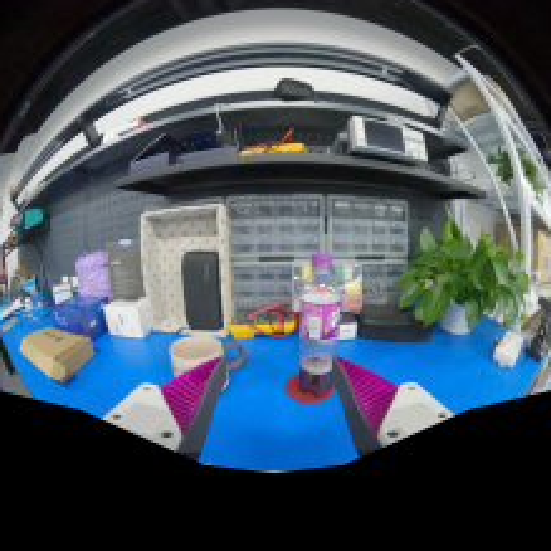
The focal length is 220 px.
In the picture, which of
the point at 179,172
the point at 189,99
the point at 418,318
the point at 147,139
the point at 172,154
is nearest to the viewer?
the point at 418,318

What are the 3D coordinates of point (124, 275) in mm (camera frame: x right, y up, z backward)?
(-476, -1, -576)

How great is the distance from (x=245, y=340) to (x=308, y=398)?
0.264m

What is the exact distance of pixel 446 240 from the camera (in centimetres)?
44.7

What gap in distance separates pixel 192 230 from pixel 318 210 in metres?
0.363

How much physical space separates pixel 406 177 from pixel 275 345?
576 mm

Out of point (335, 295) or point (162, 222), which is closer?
point (335, 295)

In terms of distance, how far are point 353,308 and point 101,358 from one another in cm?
68.9

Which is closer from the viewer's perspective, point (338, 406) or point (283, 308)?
point (338, 406)

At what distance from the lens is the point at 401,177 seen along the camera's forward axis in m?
0.502

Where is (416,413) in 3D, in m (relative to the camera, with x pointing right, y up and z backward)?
(0.062, -0.061, -0.066)

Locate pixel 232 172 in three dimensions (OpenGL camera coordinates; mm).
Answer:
(-117, 282, -550)

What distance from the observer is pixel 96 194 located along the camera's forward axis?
0.750 m

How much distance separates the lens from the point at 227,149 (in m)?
0.531

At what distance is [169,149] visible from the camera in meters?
0.564

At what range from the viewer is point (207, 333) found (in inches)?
22.71

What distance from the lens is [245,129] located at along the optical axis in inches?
26.17

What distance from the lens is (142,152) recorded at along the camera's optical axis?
0.490m

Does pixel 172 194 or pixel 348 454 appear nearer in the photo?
pixel 348 454

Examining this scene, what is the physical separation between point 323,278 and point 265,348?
11.28 inches

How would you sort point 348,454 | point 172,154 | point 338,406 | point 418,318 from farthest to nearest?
point 172,154 → point 418,318 → point 338,406 → point 348,454

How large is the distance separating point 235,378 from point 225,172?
0.504 m

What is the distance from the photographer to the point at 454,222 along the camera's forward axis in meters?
0.452
